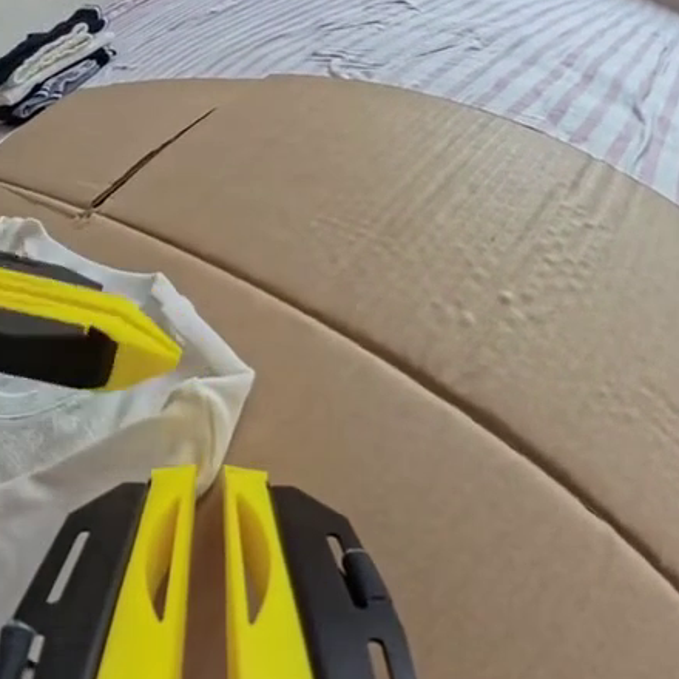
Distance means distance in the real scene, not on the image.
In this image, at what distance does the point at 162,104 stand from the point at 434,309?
50.7 cm

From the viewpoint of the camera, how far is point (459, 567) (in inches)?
7.26

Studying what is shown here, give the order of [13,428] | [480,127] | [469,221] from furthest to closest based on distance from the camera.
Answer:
[480,127], [469,221], [13,428]

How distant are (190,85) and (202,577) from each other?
2.110ft

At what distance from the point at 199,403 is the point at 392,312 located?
5.08 inches

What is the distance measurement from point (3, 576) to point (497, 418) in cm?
30.5

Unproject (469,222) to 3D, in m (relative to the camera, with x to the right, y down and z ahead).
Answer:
(0.095, -0.085, 0.319)

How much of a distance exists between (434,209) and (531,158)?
12.2 cm

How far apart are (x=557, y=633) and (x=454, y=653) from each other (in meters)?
0.051

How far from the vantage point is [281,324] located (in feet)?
0.909

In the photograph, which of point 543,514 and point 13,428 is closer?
point 543,514

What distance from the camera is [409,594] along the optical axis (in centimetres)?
17.8

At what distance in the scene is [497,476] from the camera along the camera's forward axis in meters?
0.210

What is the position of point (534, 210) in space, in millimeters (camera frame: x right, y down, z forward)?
(149, -101, 324)

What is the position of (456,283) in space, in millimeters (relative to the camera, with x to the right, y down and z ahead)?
(74, -37, 285)

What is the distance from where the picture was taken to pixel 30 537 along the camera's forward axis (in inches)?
7.62

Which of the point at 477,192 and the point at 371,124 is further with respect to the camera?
the point at 371,124

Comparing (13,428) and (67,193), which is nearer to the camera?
(13,428)

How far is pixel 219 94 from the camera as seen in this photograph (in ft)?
1.725

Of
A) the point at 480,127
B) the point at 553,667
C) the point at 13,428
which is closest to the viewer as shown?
the point at 553,667

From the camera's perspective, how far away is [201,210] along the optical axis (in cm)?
36.8

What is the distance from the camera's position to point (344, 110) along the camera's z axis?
0.442 meters

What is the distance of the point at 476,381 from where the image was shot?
0.242 metres
